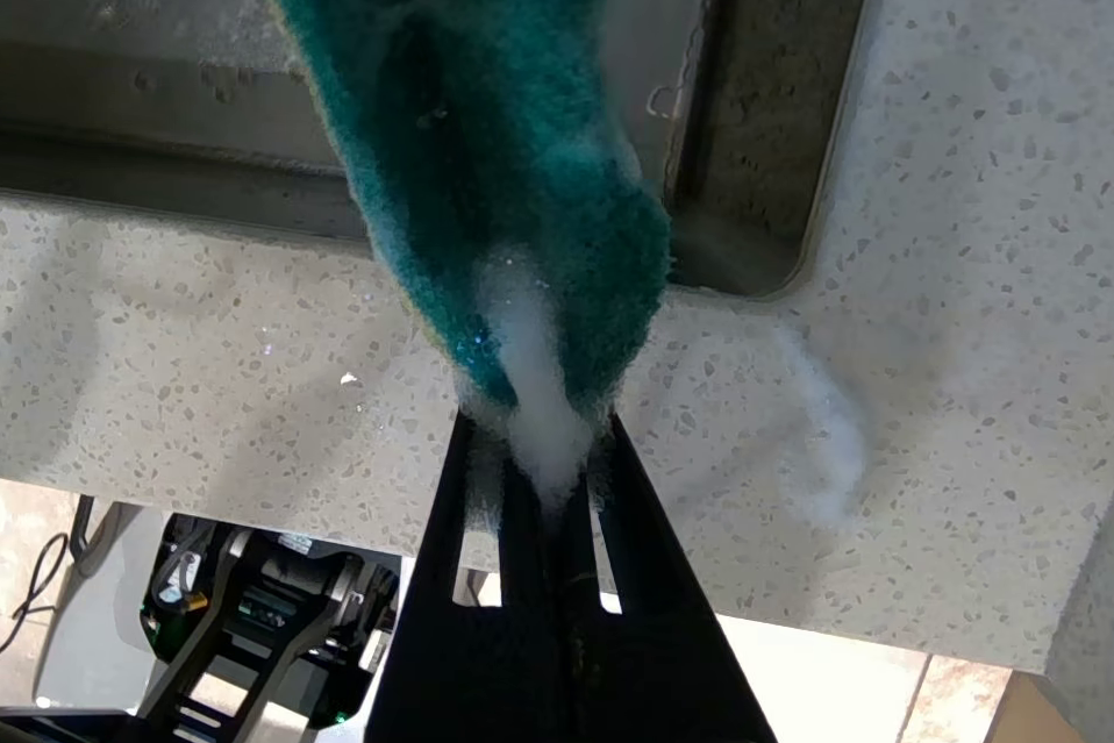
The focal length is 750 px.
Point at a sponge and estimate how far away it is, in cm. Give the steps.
Position in the image: (512, 212)
Opposite edges: (385, 262), (636, 159)
Span in pixels = sqrt((636 - 385)**2 + (262 - 159)**2) = 271 px
Physical span ~ 3.2 cm
Depth = focal length * physical span / span in pixels = 750 * 3.2 / 271 = 8.9 cm
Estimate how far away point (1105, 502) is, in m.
0.22
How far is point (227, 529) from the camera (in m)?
1.05
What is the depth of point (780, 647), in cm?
115.5
